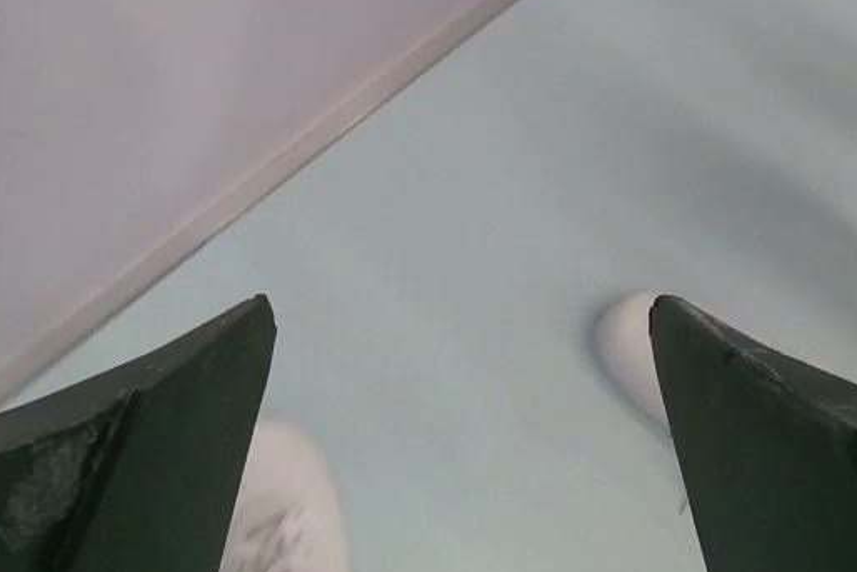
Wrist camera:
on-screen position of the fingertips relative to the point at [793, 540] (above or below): above
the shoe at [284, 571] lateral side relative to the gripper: left
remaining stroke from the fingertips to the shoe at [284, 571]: 8 millimeters
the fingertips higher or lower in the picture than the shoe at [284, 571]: higher
